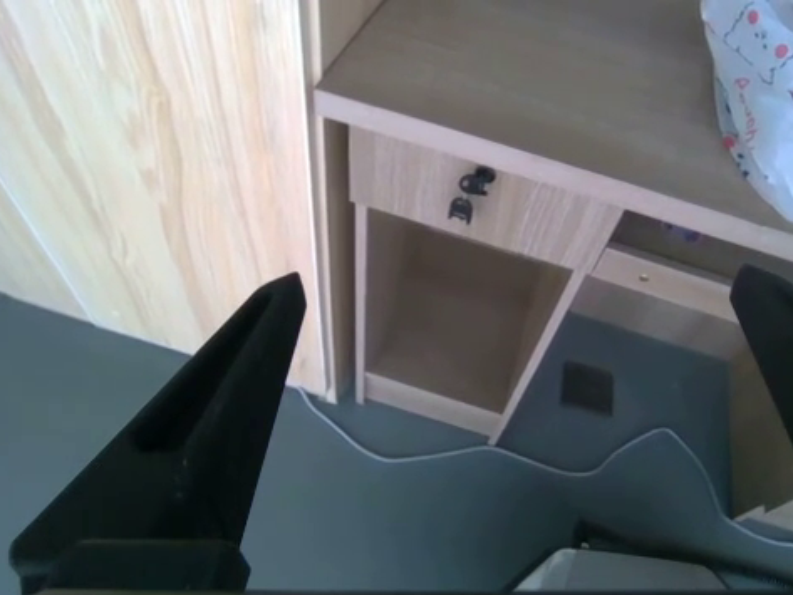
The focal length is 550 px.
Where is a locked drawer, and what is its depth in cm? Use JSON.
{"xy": [544, 223], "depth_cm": 59.2}
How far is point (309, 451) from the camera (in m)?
1.037
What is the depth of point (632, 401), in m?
1.201
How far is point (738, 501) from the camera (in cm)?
108.0
